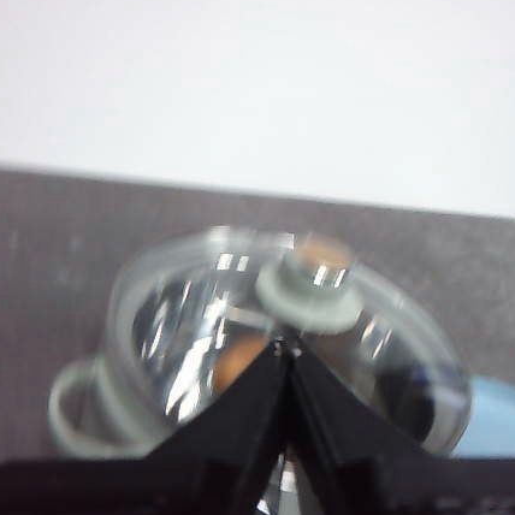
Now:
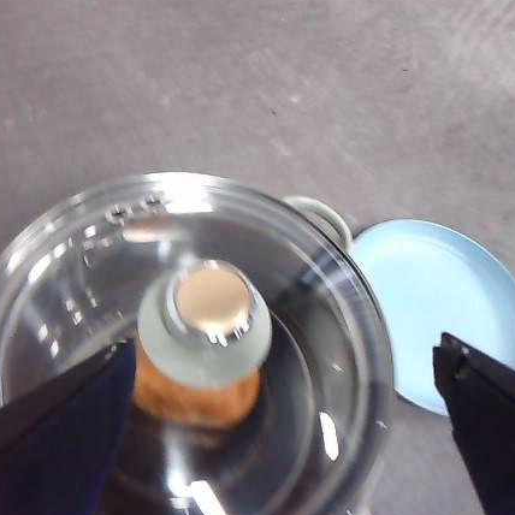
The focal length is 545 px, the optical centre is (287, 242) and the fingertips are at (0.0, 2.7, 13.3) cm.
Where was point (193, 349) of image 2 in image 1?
[300, 291]
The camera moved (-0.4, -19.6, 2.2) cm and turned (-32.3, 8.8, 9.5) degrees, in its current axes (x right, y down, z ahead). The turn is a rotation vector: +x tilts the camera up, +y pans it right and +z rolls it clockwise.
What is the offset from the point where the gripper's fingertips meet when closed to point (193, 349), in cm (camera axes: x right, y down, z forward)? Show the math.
In image 1: (300, 291)
Lens distortion: small
Corrected for the turn = (300, 291) rotated by (32.3, -8.8, -9.5) degrees = (191, -33)
Shift in y = -33 - 349 = -382 px
Pixels from centre = -33 - 242 = -275 px
Depth = (focal length * move down - pixels from centre * move ahead) / shift = (545 * (-19.6) - (-275) * 2.2) / (-382) = (-10682 - (-605)) / (-382) = -10077 / (-382) = 26.4 cm
Right of the camera = (x - centre x) * depth / focal length = (193 - 287) * 26.4 / 545 = -4.6 cm
Down from the camera = (y - centre y) * depth / focal length = (349 - 242) * 26.4 / 545 = 5.2 cm
From the fingertips = (right, down, depth) - fingertips = (-4.6, 5.2, 26.4) - (0.0, 2.7, 13.3) = (-4.6, 2.5, 13.1) cm
Between the fingers? no
